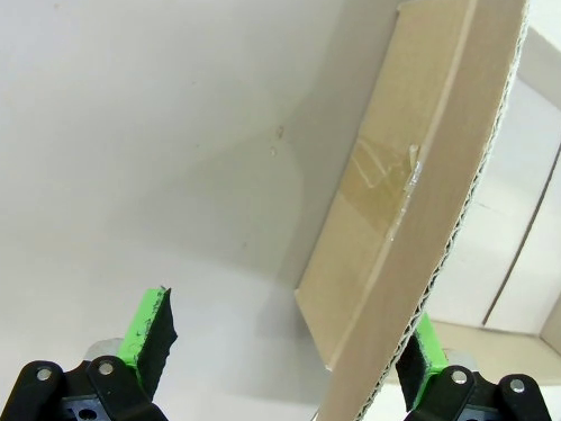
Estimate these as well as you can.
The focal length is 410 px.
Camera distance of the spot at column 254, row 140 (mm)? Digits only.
294
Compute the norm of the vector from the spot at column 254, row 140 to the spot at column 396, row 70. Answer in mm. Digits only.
113
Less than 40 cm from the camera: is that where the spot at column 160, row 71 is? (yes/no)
Yes.
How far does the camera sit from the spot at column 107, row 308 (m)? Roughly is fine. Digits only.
0.31
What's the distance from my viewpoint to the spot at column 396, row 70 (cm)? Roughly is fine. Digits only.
26
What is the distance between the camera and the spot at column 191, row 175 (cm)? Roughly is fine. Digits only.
29
